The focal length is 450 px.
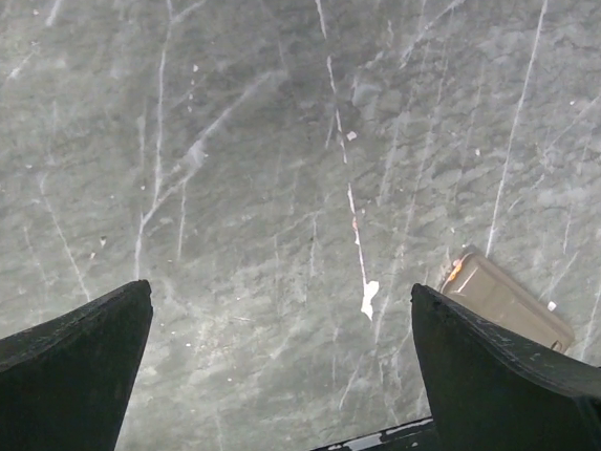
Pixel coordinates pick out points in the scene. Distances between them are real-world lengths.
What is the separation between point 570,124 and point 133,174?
368mm

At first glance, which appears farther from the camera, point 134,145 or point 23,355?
point 134,145

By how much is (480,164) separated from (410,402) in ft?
0.706

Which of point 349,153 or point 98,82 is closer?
point 98,82

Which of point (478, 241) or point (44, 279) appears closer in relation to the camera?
point (44, 279)

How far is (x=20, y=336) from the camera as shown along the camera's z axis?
9.5cm

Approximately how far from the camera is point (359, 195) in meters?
0.367

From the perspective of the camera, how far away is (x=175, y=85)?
332mm

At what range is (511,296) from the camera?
1.240 feet

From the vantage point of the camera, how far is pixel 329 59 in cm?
35.2

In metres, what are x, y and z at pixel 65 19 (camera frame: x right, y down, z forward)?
(-0.163, -0.143, 0.315)

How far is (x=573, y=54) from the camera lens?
1.283 feet

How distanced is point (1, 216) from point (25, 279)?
0.157 ft

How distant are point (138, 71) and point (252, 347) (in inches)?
8.88

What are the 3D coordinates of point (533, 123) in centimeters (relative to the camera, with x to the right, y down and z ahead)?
(20.0, -8.8, 39.0)

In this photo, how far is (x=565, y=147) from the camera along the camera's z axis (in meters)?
0.398

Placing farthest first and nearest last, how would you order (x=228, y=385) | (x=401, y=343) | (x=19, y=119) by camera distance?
(x=401, y=343)
(x=228, y=385)
(x=19, y=119)

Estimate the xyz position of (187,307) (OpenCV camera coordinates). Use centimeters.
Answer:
(-8.8, 6.4, 34.9)

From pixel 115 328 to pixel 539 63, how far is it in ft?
1.318

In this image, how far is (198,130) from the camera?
338 millimetres

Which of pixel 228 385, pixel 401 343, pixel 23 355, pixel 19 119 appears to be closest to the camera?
pixel 23 355

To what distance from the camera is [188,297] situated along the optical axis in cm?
34.9

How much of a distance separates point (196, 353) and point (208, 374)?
0.020 m
